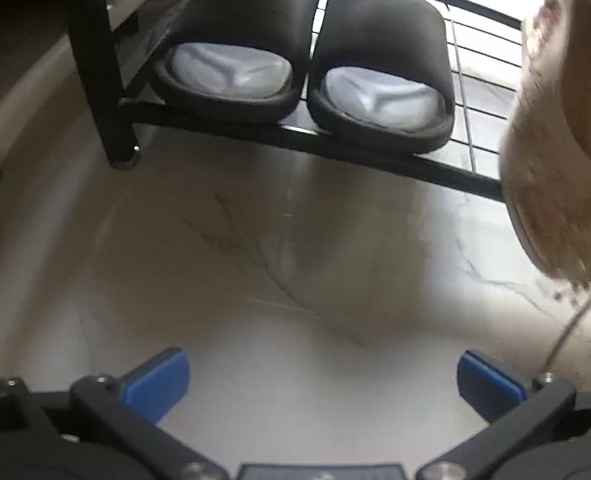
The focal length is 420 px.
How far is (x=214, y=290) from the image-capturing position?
10.05 inches

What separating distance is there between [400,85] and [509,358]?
0.209m

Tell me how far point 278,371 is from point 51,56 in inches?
10.90

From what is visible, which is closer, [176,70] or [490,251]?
[176,70]

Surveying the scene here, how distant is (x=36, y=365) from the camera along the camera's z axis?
0.214 metres

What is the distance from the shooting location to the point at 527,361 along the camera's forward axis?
9.77 inches

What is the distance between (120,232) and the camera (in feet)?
0.881

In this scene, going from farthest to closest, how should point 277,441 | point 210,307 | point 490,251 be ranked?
point 490,251 > point 210,307 > point 277,441

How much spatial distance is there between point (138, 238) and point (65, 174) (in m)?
0.093

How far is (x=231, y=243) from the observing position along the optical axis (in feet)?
0.897

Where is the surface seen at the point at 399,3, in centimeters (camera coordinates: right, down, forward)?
(7.6, -18.1, 27.1)

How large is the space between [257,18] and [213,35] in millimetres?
32

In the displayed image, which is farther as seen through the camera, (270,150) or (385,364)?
(270,150)

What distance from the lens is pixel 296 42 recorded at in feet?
0.859

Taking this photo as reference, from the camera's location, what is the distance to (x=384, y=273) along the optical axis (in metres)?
0.273

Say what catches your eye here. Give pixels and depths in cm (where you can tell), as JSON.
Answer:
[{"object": "shoe rack", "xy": [373, 153], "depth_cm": 25.7}, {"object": "beige slipper", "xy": [569, 142]}]

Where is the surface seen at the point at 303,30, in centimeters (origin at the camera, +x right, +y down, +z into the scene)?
(0.4, -14.8, 26.7)

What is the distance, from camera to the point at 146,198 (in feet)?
0.933
